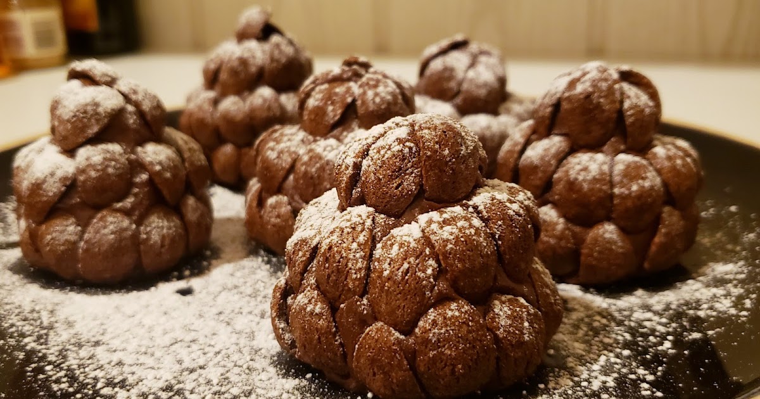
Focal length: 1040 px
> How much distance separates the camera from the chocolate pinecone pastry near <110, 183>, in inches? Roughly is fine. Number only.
11
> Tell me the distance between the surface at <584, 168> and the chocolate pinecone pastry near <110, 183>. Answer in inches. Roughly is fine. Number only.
5
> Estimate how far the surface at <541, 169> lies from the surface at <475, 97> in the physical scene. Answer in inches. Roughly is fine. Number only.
2
